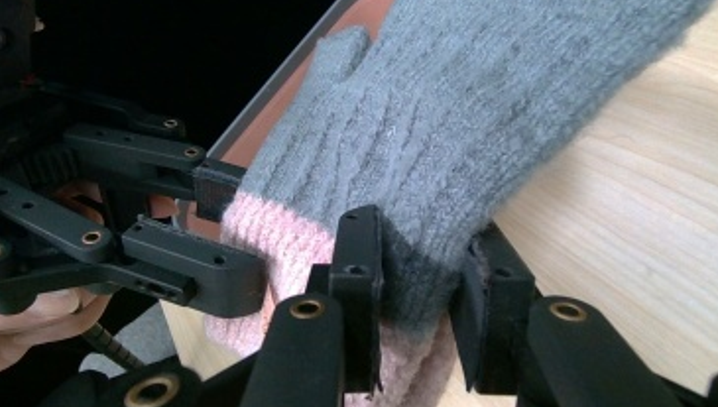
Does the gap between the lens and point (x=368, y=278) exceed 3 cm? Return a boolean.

true

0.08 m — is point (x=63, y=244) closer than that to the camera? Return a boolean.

false

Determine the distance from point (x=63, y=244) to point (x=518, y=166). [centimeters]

11.8 cm

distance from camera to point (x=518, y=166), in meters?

0.087 m

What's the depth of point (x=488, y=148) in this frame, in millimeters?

89 mm

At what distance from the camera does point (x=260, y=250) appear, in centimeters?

12.3 cm

